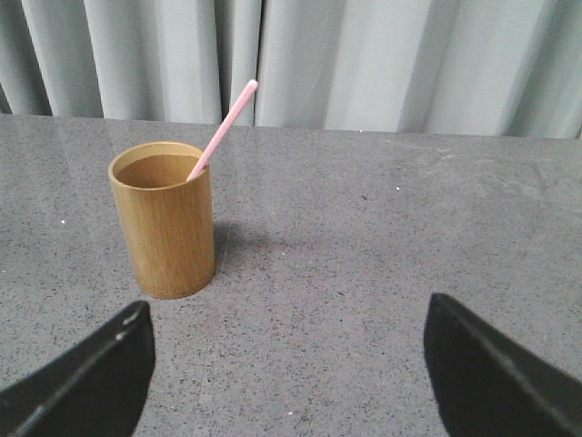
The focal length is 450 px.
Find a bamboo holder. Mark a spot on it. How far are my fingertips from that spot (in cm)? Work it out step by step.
Where the fingertips would meet: pixel (299, 331), depth ≈ 11.7 cm
Bamboo holder: pixel (165, 211), depth ≈ 36.3 cm
Ahead = object depth - fingertip depth = 36.3 - 11.7 = 24.6 cm
Right of the fingertips ≈ -10.3 cm
Down from the fingertips ≈ -2.9 cm
Distance = √(ahead² + right² + down²) = √(24.6² + (-10.3)² + (-2.9)²) = 26.8 cm
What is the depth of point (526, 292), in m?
0.458
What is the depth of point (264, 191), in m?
0.582
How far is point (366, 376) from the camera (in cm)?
37.2
